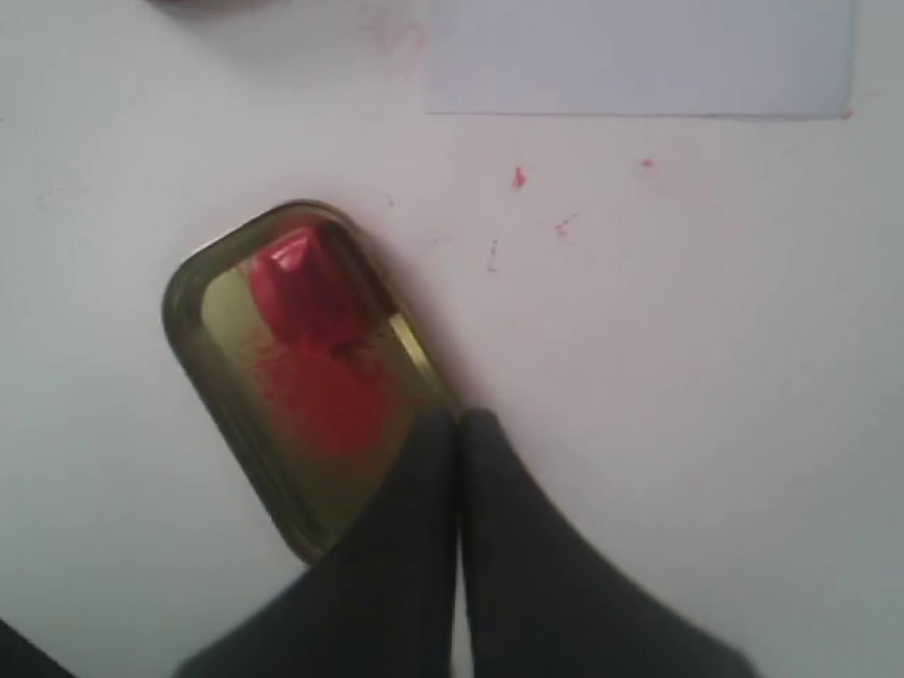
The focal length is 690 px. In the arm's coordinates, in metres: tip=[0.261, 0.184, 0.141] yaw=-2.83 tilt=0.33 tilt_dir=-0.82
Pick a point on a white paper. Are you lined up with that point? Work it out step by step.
White paper: pixel (623, 57)
Where the gripper would land: (497, 371)
Gap right in the image ≈ 0.042 m
Gap up in the image ≈ 0.115 m
Image right, in the arm's axes = (cos(yaw), sin(yaw)) = (cos(-2.83), sin(-2.83)) = (-0.952, -0.307)
Image up, in the arm's axes = (-sin(yaw), cos(yaw)) = (0.307, -0.952)
Move = gap right × image right + gap up × image up = 0.042 × (-0.952, -0.307) + 0.115 × (0.307, -0.952) = (-0.005, -0.122) m
New position = tip + move = (0.261, 0.184) + (-0.005, -0.122) = (0.256, 0.062) m
Length of the move = √((-0.005)² + (-0.122)²) = 0.122 m
Lined up (within 0.02 m)? 0.122 ≥ 0.02, so no
